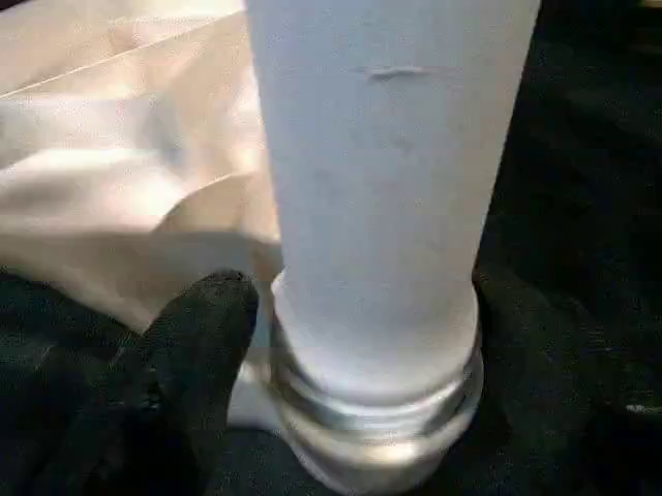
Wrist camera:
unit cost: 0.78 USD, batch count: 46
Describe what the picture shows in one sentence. A white tube with a shiny metallic ring at its lower end sits between dark gripper fingers, with crumpled pale material to the left and a dark background.
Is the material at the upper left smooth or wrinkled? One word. Wrinkled
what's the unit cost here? The unit cost is 0.78 USD.
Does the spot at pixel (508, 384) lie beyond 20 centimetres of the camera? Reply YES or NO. NO
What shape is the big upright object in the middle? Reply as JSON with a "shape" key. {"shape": "cylinder"}
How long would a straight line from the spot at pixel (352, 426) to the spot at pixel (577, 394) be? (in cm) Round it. 5 centimetres
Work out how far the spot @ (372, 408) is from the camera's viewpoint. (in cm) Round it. 9 centimetres
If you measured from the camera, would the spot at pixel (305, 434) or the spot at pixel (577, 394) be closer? the spot at pixel (577, 394)
